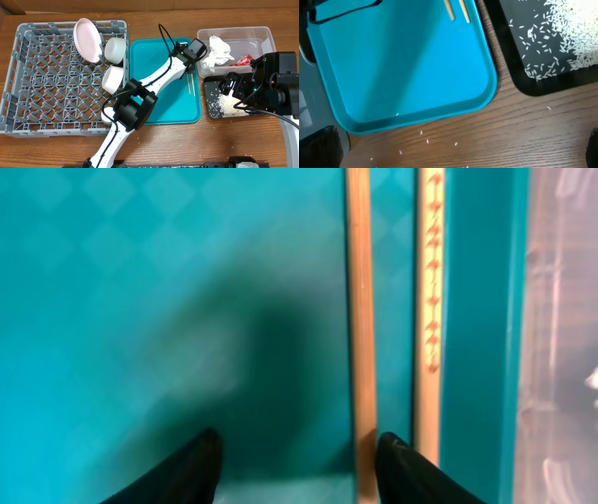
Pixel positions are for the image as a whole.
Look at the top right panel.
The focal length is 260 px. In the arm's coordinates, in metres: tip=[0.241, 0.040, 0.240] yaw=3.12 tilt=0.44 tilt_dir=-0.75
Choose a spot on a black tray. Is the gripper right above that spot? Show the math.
Black tray: pixel (529, 83)
Going straight down, the gripper lands at: (528, 48)
Offset right in the picture ≈ 0.003 m
Offset up in the picture ≈ -0.044 m
Picture right, in the arm's axes = (cos(yaw), sin(yaw)) = (cos(3.12), sin(3.12)) = (-1.000, 0.022)
Picture up, in the arm's axes = (-sin(yaw), cos(yaw)) = (-0.022, -1.000)
Move = offset right × picture right + offset up × picture up = 0.003 × (-1.000, 0.022) + (-0.044) × (-0.022, -1.000) = (-0.002, 0.044) m
New position = tip + move = (0.241, 0.040) + (-0.002, 0.044) = (0.239, 0.084) m
Distance to move = √((-0.002)² + 0.044²) = 0.044 m
Lined up (within 0.02 m)? 0.044 ≥ 0.02, so no
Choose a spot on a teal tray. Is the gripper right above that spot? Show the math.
Teal tray: pixel (410, 63)
Going straight down, the gripper lands at: (528, 48)
Offset right in the picture ≈ -0.176 m
Offset up in the picture ≈ -0.034 m
Picture right, in the arm's axes = (cos(yaw), sin(yaw)) = (cos(3.12), sin(3.12)) = (-1.000, 0.022)
Picture up, in the arm's axes = (-sin(yaw), cos(yaw)) = (-0.022, -1.000)
Move = offset right × picture right + offset up × picture up = -0.176 × (-1.000, 0.022) + (-0.034) × (-0.022, -1.000) = (0.177, 0.030) m
New position = tip + move = (0.241, 0.040) + (0.177, 0.030) = (0.418, 0.070) m
Distance to move = √(0.177² + 0.030²) = 0.180 m
Lined up (within 0.02 m)? 0.180 ≥ 0.02, so no
